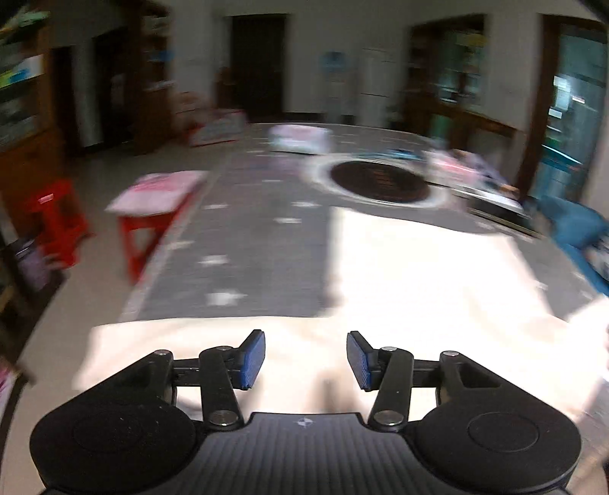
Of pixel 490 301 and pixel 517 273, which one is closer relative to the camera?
pixel 490 301

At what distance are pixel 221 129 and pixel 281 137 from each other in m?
2.861

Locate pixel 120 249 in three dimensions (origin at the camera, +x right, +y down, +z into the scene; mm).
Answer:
(-1091, -107, 1402)

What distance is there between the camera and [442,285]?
286 mm

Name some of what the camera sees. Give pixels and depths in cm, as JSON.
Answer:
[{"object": "cream garment", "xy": [419, 274], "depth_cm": 29.8}, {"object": "red stool", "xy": [152, 225], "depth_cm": 85.1}]

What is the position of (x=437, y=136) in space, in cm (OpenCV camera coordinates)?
(204.6, -205.3, 373.7)

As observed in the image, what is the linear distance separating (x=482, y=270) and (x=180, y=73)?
4401 millimetres

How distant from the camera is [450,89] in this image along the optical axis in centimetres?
317.6

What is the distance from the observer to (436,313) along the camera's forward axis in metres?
0.254

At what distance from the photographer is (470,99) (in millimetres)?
2214

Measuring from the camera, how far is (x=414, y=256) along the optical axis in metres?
0.326

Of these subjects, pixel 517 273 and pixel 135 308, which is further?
pixel 517 273

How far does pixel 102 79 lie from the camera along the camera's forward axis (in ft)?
8.749

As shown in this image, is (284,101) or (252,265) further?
(284,101)

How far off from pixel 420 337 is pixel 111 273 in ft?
4.992

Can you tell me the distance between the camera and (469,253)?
338 millimetres

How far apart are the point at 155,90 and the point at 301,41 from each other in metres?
2.482

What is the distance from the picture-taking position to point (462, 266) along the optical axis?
31.4 centimetres
